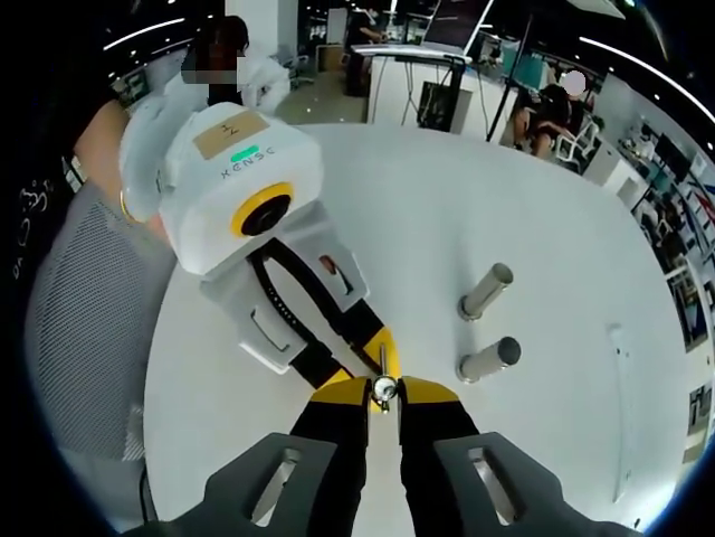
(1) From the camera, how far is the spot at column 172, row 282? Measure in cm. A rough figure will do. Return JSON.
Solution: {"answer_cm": 20}
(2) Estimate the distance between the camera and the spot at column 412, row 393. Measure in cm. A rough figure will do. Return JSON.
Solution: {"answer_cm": 9}
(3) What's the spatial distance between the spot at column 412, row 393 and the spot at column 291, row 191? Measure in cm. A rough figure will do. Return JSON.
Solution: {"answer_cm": 9}
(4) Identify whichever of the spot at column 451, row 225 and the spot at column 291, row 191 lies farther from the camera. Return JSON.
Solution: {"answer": "spot at column 451, row 225"}
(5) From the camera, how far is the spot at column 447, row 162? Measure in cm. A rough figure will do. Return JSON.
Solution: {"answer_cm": 35}
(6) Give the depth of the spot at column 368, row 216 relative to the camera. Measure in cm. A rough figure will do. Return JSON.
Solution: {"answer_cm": 26}
